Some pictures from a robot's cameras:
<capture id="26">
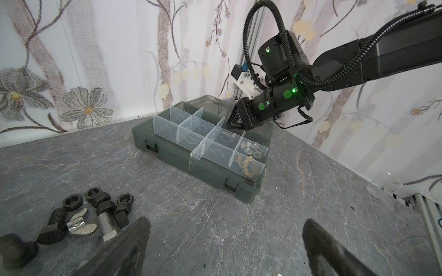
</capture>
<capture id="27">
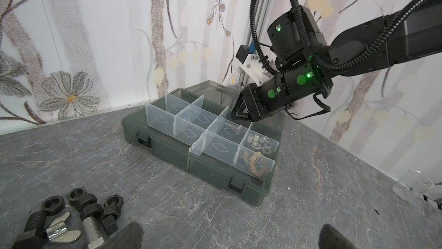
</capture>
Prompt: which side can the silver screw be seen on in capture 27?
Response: left

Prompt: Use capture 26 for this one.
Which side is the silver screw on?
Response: left

